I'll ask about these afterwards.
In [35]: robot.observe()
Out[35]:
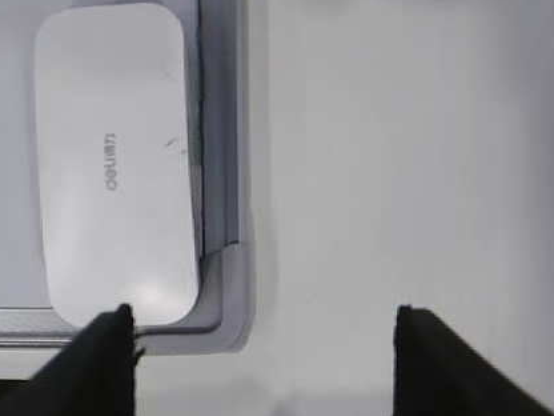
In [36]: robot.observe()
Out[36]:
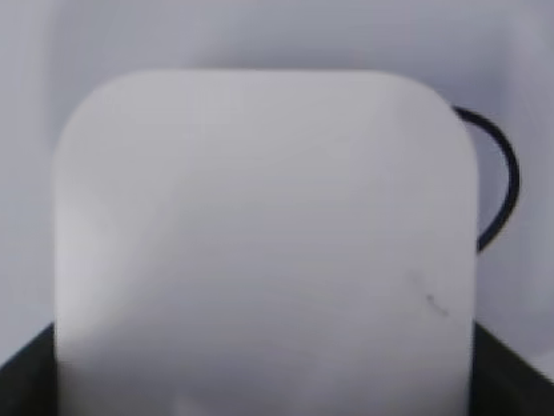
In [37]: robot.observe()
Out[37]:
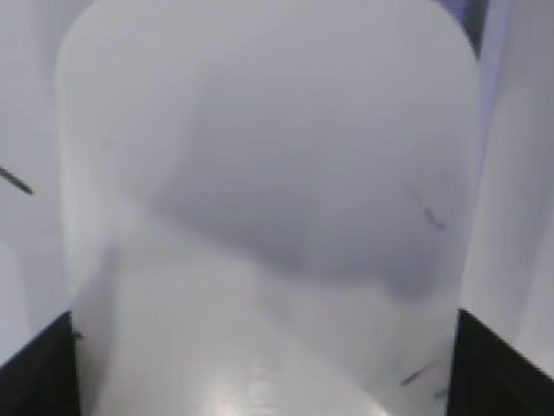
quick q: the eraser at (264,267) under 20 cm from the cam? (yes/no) yes
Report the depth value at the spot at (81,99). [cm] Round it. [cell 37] The distance between the camera and the spot at (81,99) comes out to 9 cm.
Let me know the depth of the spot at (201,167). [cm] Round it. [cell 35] The scene depth at the spot at (201,167) is 29 cm.
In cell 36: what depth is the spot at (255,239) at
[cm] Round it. The camera is separated from the spot at (255,239) by 10 cm.
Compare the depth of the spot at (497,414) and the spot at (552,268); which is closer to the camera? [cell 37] Between the spot at (497,414) and the spot at (552,268), the one closer to the camera is the spot at (497,414).
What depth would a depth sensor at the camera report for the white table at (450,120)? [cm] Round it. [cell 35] The camera sees the white table at (450,120) at a depth of 30 cm.
